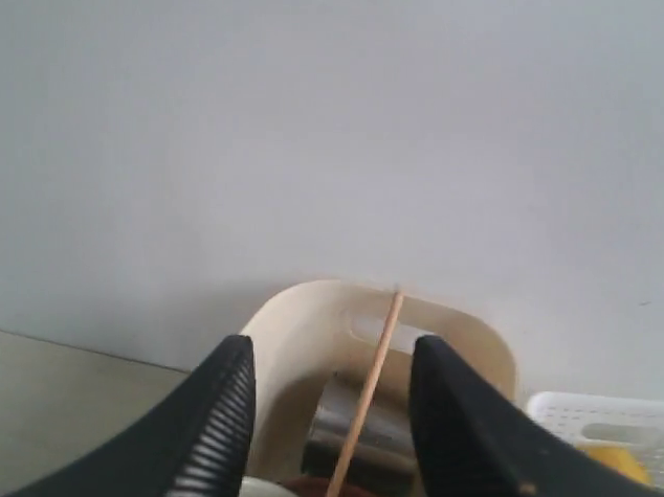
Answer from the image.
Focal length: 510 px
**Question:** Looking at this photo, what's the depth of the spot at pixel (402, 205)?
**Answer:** Around 33.9 centimeters.

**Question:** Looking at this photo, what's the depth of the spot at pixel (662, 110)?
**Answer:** Around 26.0 centimeters.

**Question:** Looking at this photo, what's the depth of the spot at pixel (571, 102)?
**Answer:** Around 27.0 centimeters.

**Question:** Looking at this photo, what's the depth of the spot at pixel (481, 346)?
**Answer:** Around 35.4 centimeters.

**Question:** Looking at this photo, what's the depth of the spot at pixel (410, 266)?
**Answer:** Around 36.9 centimeters.

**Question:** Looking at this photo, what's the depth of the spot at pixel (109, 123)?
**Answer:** Around 36.5 centimeters.

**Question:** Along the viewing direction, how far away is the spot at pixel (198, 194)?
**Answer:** That's 38.2 centimeters.

